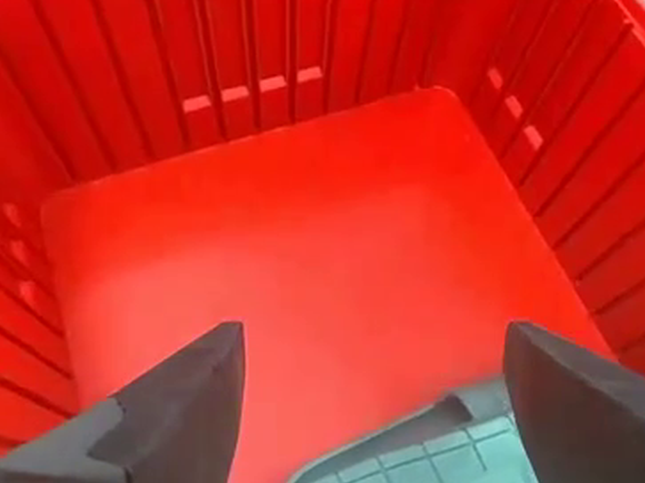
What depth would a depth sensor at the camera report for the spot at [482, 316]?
Estimated at 454 mm.
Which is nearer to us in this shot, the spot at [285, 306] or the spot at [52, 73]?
The nearer one is the spot at [52, 73].
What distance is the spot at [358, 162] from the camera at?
It's 510 mm away.
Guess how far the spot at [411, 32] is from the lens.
Around 478 mm.
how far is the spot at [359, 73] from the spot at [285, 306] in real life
roughly 211 mm
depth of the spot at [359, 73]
Looks like 498 mm.
